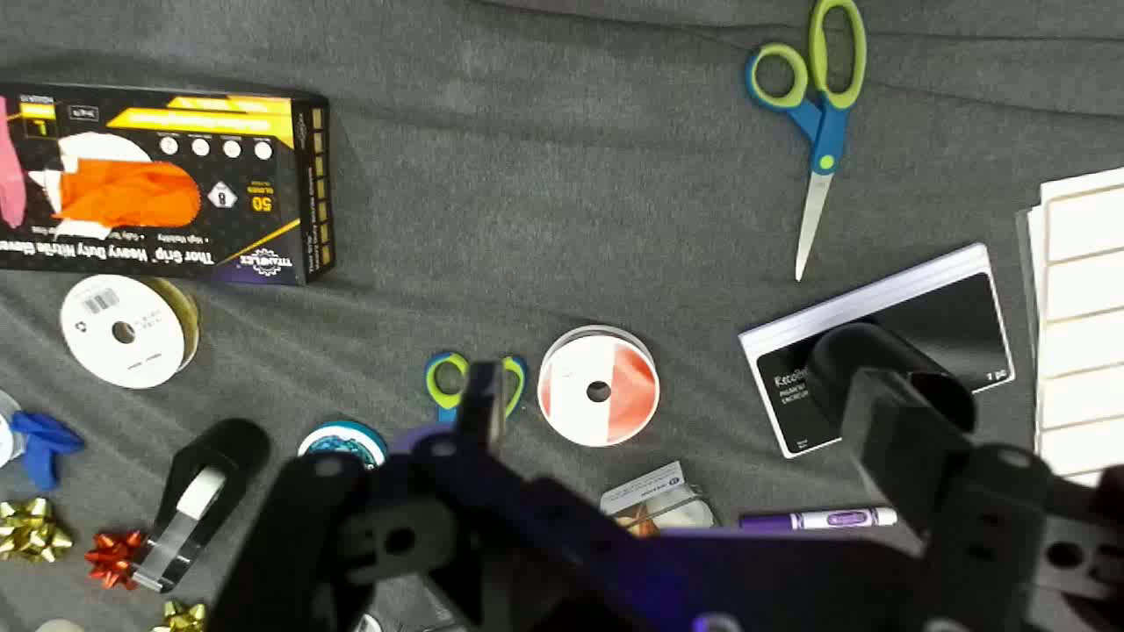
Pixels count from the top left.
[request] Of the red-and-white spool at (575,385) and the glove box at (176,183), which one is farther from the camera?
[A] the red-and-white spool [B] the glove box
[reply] A
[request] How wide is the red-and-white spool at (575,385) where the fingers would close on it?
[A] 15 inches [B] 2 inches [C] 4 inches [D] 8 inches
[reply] C
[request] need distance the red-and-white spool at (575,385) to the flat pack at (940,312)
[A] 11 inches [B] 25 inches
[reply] A
